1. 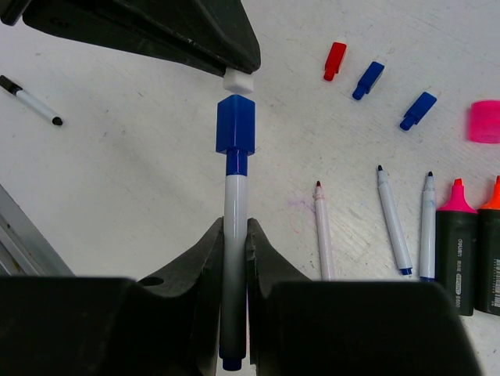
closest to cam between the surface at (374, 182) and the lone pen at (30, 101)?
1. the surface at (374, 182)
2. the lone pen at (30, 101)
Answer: 1. the surface at (374, 182)
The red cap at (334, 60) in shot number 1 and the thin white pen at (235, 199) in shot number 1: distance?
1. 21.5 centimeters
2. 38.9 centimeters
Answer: 1. 21.5 centimeters
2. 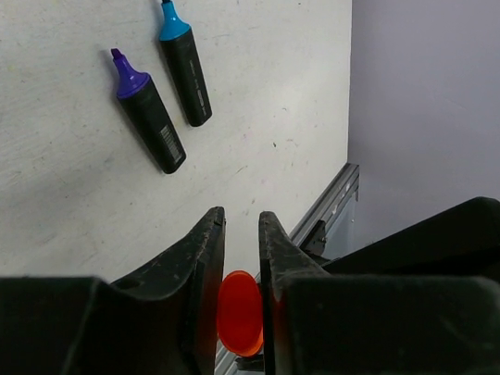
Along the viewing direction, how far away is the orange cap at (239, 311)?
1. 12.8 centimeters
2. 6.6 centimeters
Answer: 1. 12.8 centimeters
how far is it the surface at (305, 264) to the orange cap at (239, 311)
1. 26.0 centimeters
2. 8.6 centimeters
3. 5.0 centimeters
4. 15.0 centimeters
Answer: 3. 5.0 centimeters
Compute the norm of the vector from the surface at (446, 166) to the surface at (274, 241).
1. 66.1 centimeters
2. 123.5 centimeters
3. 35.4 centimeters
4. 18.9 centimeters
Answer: 1. 66.1 centimeters
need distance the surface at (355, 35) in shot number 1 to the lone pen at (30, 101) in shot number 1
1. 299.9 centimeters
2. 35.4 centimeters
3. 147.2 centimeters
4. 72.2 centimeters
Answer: 2. 35.4 centimeters
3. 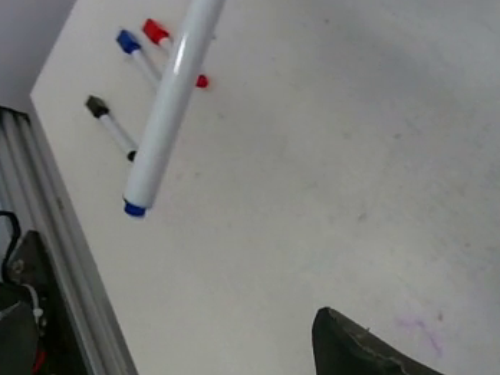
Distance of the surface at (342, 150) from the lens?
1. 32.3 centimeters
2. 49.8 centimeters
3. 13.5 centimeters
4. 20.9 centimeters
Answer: 1. 32.3 centimeters
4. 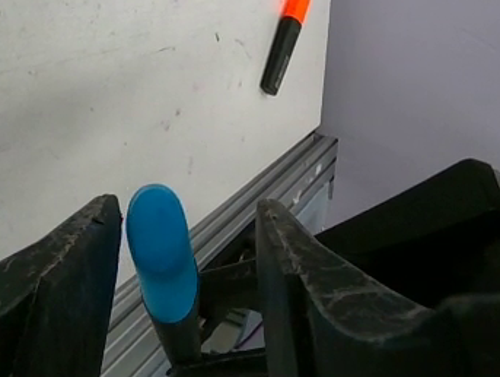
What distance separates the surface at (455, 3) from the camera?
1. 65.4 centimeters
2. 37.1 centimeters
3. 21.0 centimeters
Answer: 1. 65.4 centimeters
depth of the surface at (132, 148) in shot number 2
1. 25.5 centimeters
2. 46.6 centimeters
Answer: 1. 25.5 centimeters
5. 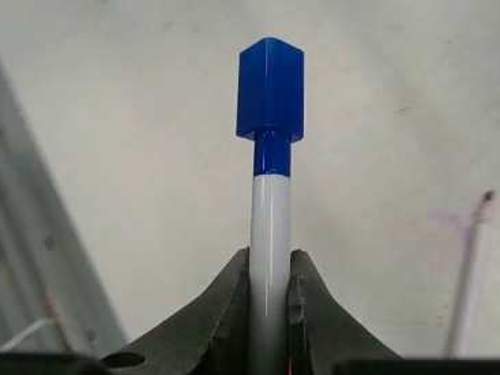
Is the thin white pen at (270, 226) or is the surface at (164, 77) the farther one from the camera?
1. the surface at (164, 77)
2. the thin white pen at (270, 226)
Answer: 1. the surface at (164, 77)
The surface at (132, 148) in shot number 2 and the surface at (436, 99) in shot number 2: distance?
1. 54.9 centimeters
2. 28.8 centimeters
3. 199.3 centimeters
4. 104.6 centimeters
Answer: 1. 54.9 centimeters
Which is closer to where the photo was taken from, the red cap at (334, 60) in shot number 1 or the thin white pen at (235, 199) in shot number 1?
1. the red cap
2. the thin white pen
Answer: 2. the thin white pen
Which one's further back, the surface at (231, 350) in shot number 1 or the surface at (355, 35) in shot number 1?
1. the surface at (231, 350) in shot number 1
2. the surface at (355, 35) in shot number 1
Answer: 2. the surface at (355, 35) in shot number 1
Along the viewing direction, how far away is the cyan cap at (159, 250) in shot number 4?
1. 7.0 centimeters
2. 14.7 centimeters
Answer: 2. 14.7 centimeters
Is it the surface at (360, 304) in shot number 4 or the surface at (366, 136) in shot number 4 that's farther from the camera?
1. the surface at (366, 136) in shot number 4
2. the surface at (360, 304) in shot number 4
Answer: 1. the surface at (366, 136) in shot number 4
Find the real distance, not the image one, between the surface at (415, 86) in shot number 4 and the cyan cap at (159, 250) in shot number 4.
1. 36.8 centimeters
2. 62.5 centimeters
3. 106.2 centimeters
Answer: 2. 62.5 centimeters
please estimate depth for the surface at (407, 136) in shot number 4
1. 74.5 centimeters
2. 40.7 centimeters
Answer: 1. 74.5 centimeters
